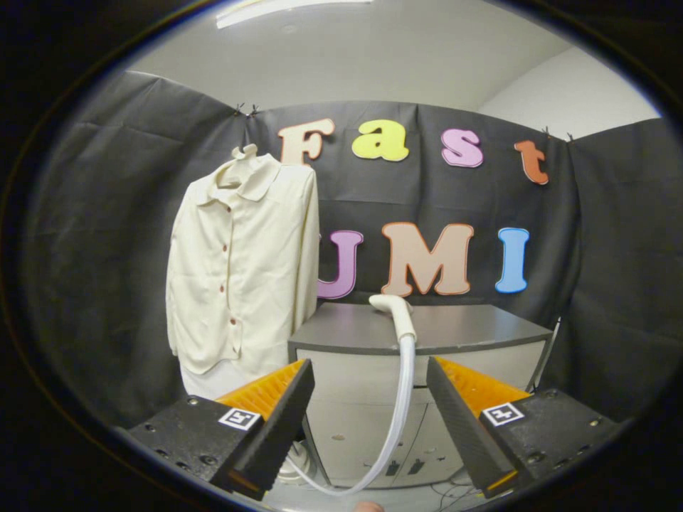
Straight-line distance, the spot at 402,150 to the grey cabinet at 484,331? Answer in a sentence.
A string stretched from the spot at 402,150 to the grey cabinet at 484,331 would measure 78.8 centimetres.
From this vantage point, how far off is the cream shirt at 242,262? Answer in a sentence.
Judging by eye, the cream shirt at 242,262 is 46.9 centimetres from the camera.
Which is nearest the camera out of the grey cabinet at 484,331 and the spot at 402,150? Answer in a sentence.
Of the grey cabinet at 484,331 and the spot at 402,150, the one in front from the camera's view is the grey cabinet at 484,331.
From the camera, how far is the spot at 486,358? Answer in a sentence.
Seen from the camera, the spot at 486,358 lies at a depth of 30.7 centimetres.
Can you tell how far the spot at 402,368 is from the camera? Answer in a sentence.
The camera sees the spot at 402,368 at a depth of 29.6 centimetres.
At what distance from the camera does the spot at 496,122 appear? Answer in a sentence.
From the viewpoint of this photo, the spot at 496,122 is 72.3 centimetres away.
Work out how much farther the spot at 231,318 lies from the camera than the spot at 520,380 does. Answer in a sentence.
Compared with the spot at 520,380, the spot at 231,318 is farther from the lens by 17.1 centimetres.
